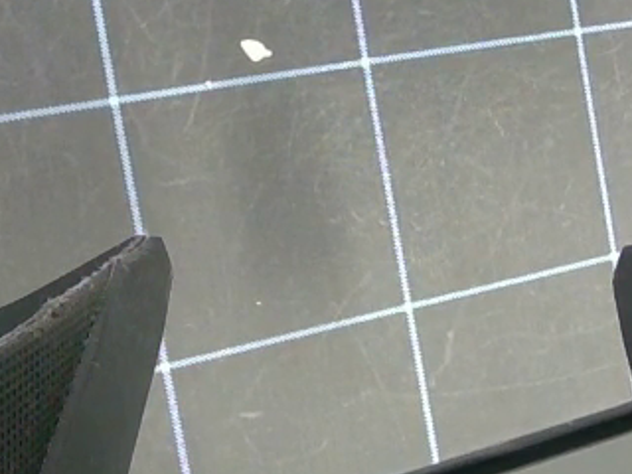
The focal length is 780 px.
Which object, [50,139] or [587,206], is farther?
[587,206]

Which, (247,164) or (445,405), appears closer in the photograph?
(247,164)

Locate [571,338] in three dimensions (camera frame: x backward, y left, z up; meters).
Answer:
(-0.357, -0.120, -0.048)

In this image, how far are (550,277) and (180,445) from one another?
0.18 metres

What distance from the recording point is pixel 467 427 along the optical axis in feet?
1.15

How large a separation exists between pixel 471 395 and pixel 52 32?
233 millimetres

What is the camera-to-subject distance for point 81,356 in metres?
0.12

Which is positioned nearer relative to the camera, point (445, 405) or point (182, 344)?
point (182, 344)

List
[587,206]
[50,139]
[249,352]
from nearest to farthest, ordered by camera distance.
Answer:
[50,139]
[249,352]
[587,206]

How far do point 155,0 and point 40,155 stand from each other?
0.246ft

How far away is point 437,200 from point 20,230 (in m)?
0.17

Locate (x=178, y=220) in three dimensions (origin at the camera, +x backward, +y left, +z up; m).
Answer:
(-0.322, 0.055, 0.007)

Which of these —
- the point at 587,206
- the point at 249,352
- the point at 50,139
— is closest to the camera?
the point at 50,139

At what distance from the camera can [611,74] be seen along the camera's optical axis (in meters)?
0.35

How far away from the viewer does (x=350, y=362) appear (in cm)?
33.9

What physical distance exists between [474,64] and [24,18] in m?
0.19

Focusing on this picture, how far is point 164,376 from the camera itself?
0.33 m

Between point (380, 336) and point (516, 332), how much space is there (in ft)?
0.21

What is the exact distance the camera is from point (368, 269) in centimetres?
33.7

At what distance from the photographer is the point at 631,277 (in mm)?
135

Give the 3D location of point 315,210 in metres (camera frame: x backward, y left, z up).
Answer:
(-0.331, 0.000, 0.012)

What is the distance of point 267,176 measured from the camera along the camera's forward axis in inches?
12.86

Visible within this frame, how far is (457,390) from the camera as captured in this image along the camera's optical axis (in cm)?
34.9
